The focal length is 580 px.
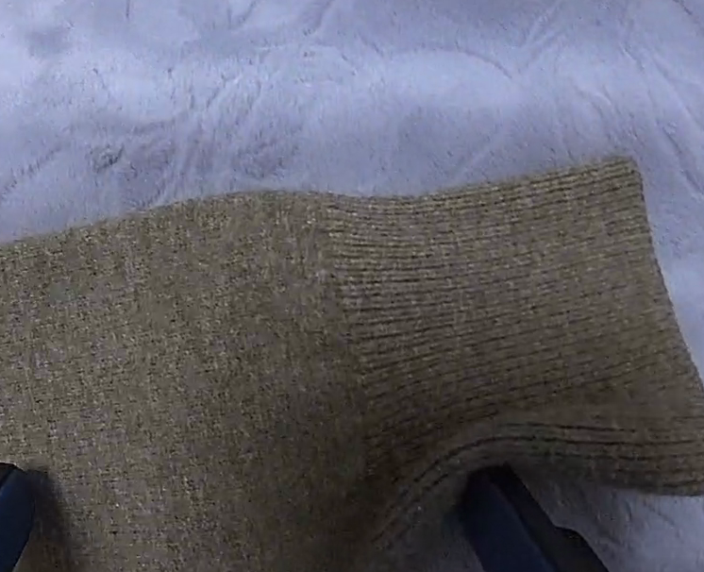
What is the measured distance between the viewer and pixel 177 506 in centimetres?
9.7

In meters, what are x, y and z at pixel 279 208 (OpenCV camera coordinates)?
(-0.014, -0.015, 0.111)

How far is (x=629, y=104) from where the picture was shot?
0.413ft

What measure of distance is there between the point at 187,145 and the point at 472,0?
3.17 inches

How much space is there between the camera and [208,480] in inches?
3.90

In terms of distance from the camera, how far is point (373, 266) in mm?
110

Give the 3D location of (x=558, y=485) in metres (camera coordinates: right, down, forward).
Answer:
(0.044, 0.040, 0.110)

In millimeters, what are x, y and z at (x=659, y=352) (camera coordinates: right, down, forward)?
(64, 13, 108)

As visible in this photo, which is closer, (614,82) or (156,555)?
(156,555)

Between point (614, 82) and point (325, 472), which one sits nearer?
point (325, 472)

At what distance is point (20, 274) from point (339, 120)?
7.5 centimetres

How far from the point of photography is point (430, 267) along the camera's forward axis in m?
0.112

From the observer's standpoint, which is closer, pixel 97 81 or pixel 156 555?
pixel 156 555

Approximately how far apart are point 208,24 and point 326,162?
0.156 feet

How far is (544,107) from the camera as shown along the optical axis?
0.126m

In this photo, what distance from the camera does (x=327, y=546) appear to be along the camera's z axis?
3.96 inches

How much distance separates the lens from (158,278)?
106 mm

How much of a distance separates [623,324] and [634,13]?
0.089m

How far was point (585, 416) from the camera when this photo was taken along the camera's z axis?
10.3 cm

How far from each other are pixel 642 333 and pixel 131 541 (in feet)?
0.355

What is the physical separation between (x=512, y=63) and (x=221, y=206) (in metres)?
0.078
